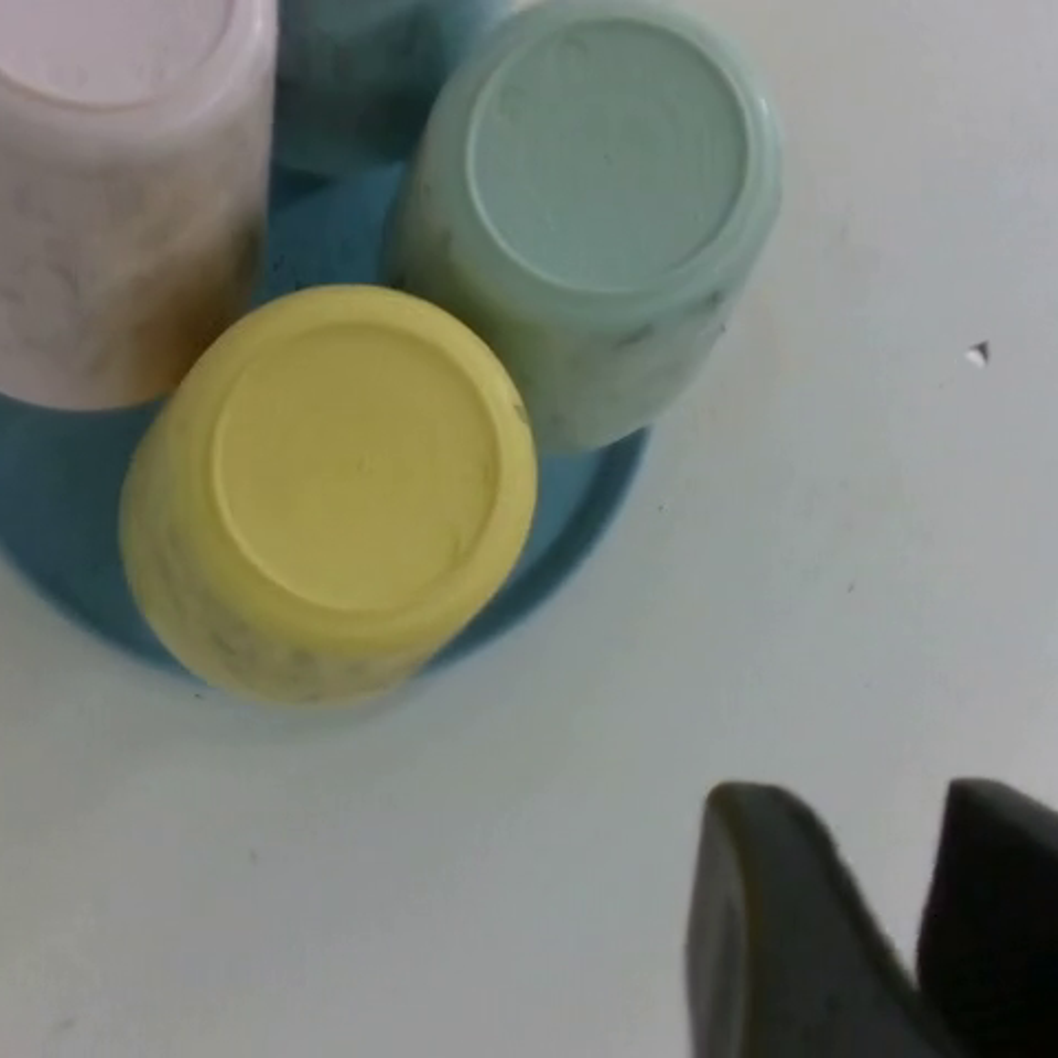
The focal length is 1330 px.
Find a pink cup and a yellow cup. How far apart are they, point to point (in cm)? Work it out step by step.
Pink cup: pixel (80, 137), depth ≈ 20.2 cm
Yellow cup: pixel (329, 494), depth ≈ 21.2 cm
Gap in the image plane ≈ 6.5 cm
Depth gap = 21.2 − 20.2 = 1.0 cm
Total distance = √(gap in the image plane² + depth gap²) = √(6.5² + 1.0²) = 6.6 cm
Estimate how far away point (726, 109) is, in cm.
23.5
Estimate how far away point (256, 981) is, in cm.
34.7
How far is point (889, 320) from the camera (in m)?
0.387
